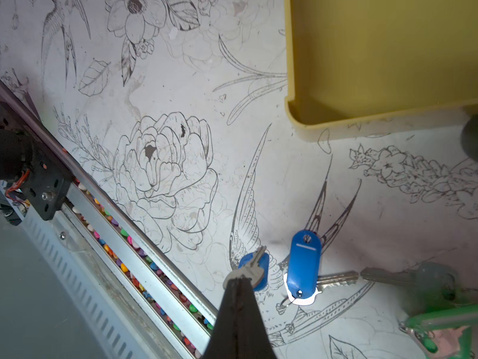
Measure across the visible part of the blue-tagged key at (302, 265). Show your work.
Physical size ~ 2.2 cm
Edges: (288, 264), (318, 268)
Size in the image = sqrt((318 - 288)**2 + (268 - 264)**2) = 30 px
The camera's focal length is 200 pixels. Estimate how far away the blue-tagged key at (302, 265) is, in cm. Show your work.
Distance = focal length * physical size / size in the image = 200 * 2.2 / 30 = 14.7 cm
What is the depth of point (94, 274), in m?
0.236
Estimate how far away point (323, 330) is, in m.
0.154
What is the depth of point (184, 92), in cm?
20.1
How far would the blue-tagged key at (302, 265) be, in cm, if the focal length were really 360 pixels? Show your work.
Distance = focal length * physical size / size in the image = 360 * 2.2 / 30 = 26.4 cm
